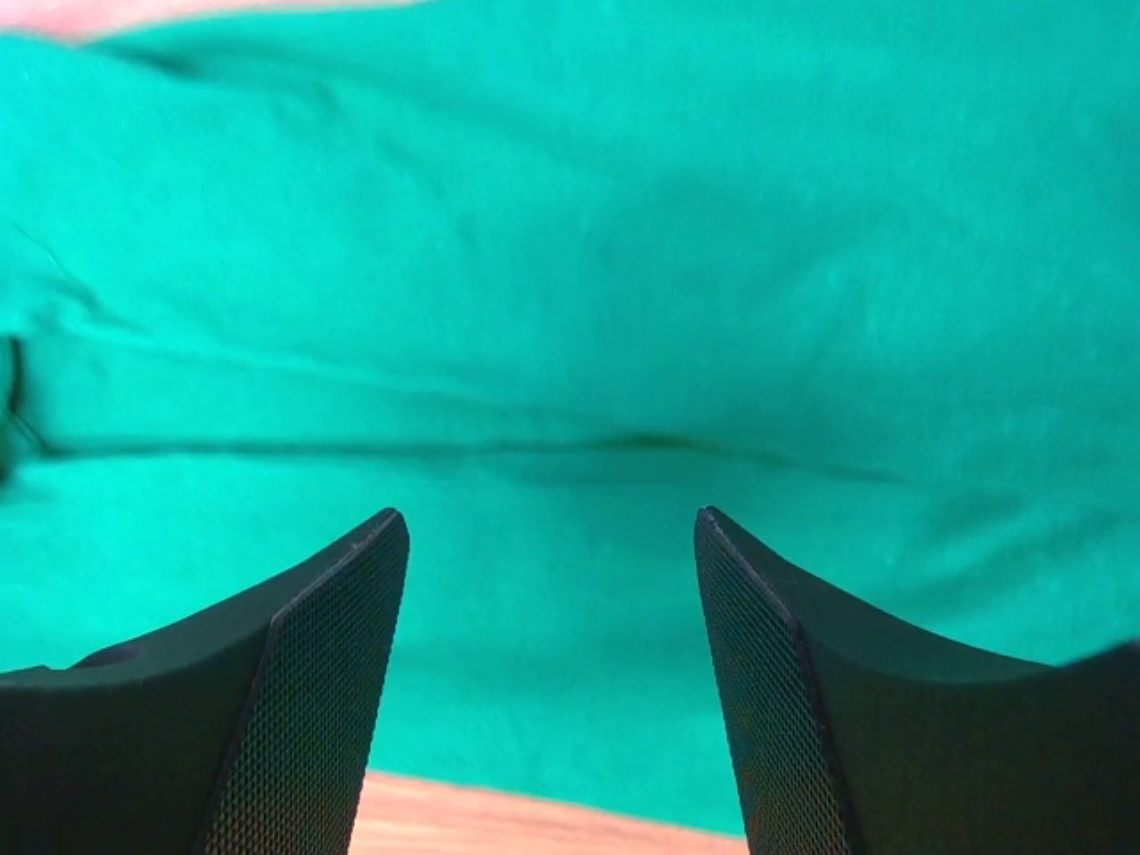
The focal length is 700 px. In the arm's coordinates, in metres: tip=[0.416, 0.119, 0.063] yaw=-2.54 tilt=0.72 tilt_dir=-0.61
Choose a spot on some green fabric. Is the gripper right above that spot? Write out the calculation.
Green fabric: pixel (789, 266)
Going straight down, the gripper lands at: (601, 470)
Offset right in the picture ≈ 0.046 m
Offset up in the picture ≈ 0.053 m
Picture right, in the arm's axes = (cos(yaw), sin(yaw)) = (cos(-2.54), sin(-2.54)) = (-0.824, -0.566)
Picture up, in the arm's axes = (-sin(yaw), cos(yaw)) = (0.566, -0.824)
Move = offset right × picture right + offset up × picture up = 0.046 × (-0.824, -0.566) + 0.053 × (0.566, -0.824) = (-0.008, -0.070) m
Goal = tip + move = (0.416, 0.119) + (-0.008, -0.070) = (0.408, 0.049) m
Length of the move = √((-0.008)² + (-0.070)²) = 0.070 m
Lined up (within 0.02 m)? 0.070 ≥ 0.02, so no
